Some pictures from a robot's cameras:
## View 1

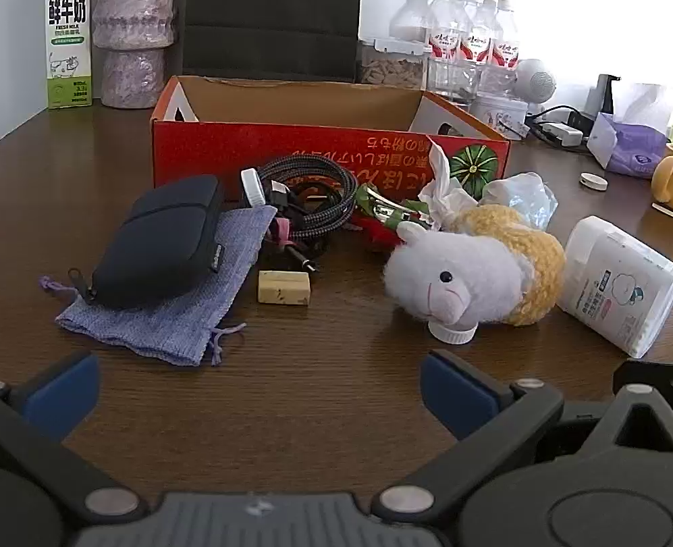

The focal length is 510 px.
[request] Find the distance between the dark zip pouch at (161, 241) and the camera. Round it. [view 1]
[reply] Roughly 27cm
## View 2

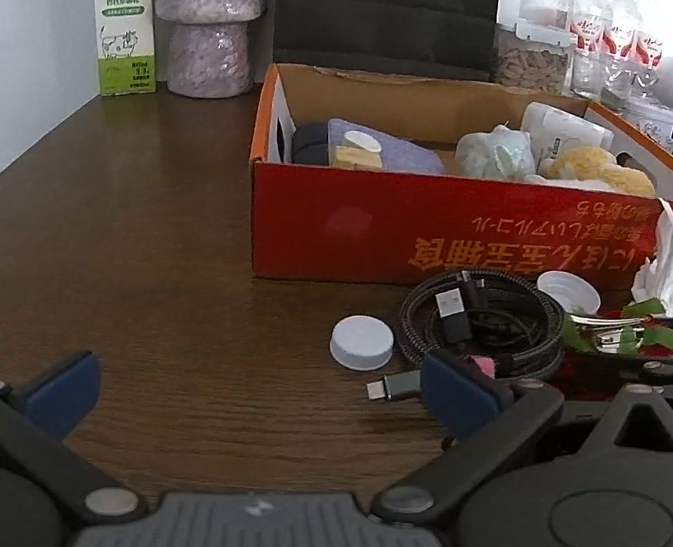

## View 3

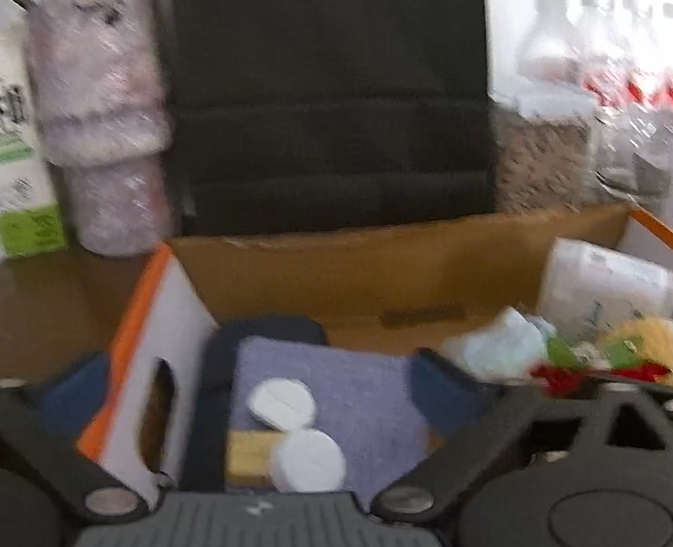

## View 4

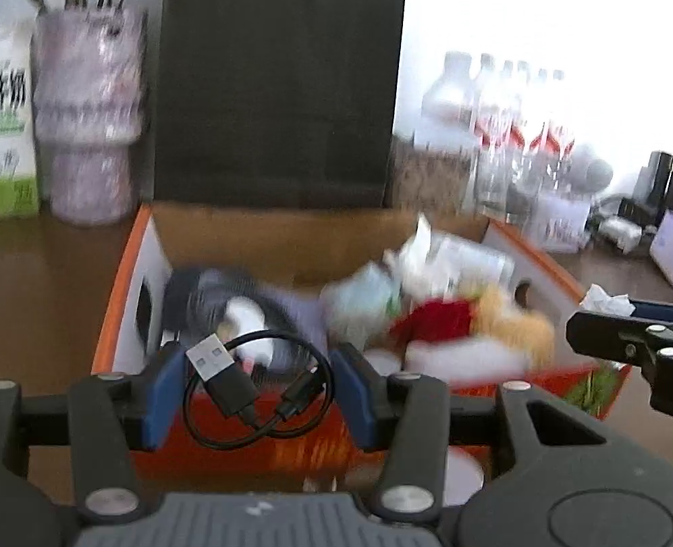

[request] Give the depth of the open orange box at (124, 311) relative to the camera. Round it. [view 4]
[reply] Roughly 28cm
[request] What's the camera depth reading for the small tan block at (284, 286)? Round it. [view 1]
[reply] Roughly 30cm
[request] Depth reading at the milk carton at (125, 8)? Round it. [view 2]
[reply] Roughly 50cm
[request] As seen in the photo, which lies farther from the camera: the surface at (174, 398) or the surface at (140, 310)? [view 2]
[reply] The surface at (140, 310)
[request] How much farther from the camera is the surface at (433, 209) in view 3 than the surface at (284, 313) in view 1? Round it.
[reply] 13cm
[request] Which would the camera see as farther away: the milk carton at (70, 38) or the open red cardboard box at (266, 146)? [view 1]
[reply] The milk carton
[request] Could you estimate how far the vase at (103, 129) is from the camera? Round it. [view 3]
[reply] Roughly 37cm
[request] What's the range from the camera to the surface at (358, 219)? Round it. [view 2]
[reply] Roughly 26cm
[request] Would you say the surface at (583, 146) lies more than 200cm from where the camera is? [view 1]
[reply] No
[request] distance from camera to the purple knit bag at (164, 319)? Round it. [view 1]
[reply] Roughly 26cm
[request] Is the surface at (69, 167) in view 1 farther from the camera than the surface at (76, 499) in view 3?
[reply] Yes
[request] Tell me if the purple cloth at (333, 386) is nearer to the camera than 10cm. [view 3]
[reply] No
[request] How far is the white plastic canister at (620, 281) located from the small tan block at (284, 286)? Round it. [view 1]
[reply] Roughly 22cm
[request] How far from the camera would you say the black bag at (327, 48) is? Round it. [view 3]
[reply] Roughly 37cm
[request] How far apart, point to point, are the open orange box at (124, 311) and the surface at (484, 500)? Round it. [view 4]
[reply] Roughly 26cm
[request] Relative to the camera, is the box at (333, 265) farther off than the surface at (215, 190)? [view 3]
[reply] No
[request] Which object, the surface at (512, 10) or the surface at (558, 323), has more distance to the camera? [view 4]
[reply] The surface at (512, 10)
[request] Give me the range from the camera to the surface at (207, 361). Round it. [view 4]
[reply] Roughly 14cm
